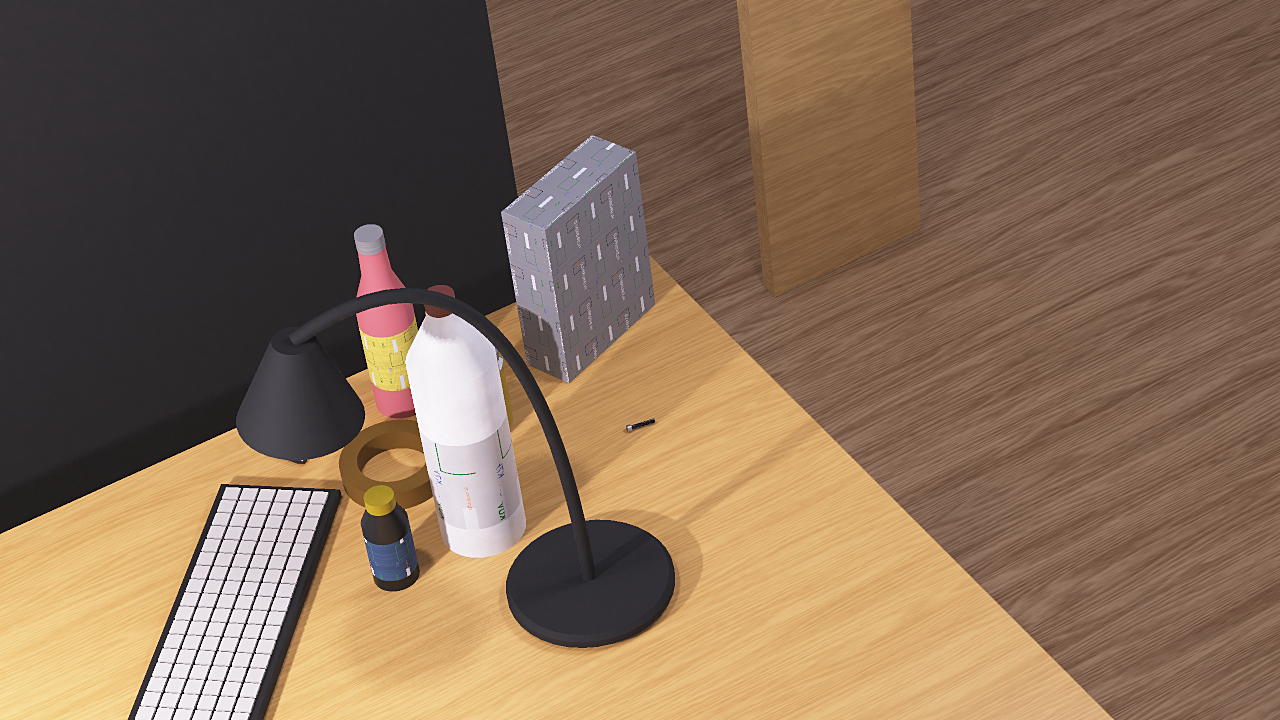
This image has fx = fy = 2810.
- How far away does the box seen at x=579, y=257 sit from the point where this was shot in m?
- around 2.96 meters
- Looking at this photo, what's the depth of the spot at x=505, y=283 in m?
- around 3.61 meters
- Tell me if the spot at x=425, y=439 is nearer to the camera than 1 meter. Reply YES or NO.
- NO
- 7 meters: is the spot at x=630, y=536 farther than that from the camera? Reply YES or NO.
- NO
